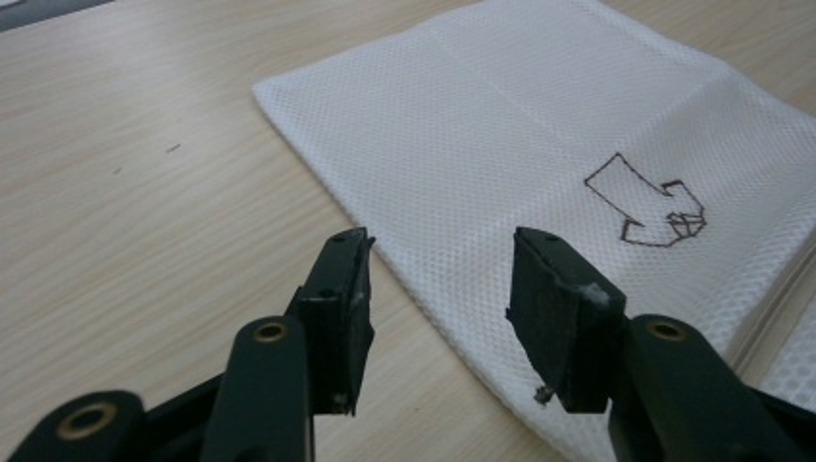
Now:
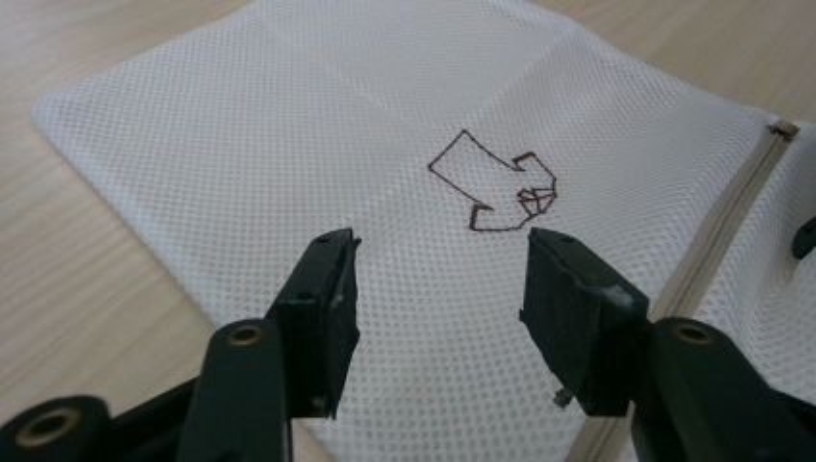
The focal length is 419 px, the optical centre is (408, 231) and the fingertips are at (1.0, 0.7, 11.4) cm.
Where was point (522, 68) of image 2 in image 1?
[671, 104]
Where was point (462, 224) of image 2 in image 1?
[615, 234]
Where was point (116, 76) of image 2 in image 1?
[317, 70]
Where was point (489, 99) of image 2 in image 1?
[642, 127]
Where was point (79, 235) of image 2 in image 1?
[288, 197]
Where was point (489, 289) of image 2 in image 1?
[640, 293]
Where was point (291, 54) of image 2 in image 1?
[459, 69]
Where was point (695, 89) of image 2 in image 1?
out of view
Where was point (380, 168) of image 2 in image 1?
[540, 176]
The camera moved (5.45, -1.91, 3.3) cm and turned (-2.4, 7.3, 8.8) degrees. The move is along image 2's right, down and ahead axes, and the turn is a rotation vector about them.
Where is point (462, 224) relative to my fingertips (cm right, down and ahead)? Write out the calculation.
In image 1: (615, 234)
Lens distortion: small
Without the rotation = (615, 234) rotated by (2.4, -7.3, -8.8) degrees = (550, 191)
Parallax in x = 550 - 462 = 88 px
Pixels from centre = 550 - 408 = 142 px
Depth = (focal length * move right - pixels from centre * move ahead) / parallax = (419 * 5.45 - 142 * 3.3) / 88 = (2283.55 - 468.6) / 88 = 1814.95 / 88 = 20.6 cm
Right of the camera = (x - centre x) * depth / focal length = (462 - 408) * 20.6 / 419 = 2.7 cm
Down from the camera = (y - centre y) * depth / focal length = (224 - 231) * 20.6 / 419 = -0.3 cm
From the fingertips = (right, down, depth) - fingertips = (2.7, -0.3, 20.6) - (1.0, 0.7, 11.4) = (1.7, -1.0, 9.2) cm
Between the fingers? no
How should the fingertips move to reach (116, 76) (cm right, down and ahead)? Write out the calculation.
In image 1: (317, 70)
Lens distortion: small
Without the rotation = (317, 70) rotated by (2.4, -7.3, -8.8) degrees = (230, 64)
Parallax in x = 230 - 116 = 114 px
Pixels from centre = 230 - 408 = -178 px
Depth = (focal length * move right - pixels from centre * move ahead) / parallax = (419 * 5.45 - (-178) * 3.3) / 114 = (2283.55 - (-587.4)) / 114 = 2870.95 / 114 = 25.2 cm
Right of the camera ~ -17.8 cm
Down from the camera ~ -9.4 cm
From the fingertips = (right, down, depth) - fingertips = (-17.8, -9.4, 25.2) - (1.0, 0.7, 11.4) = (-18.8, -10.1, 13.8) cm
Between the fingers? no
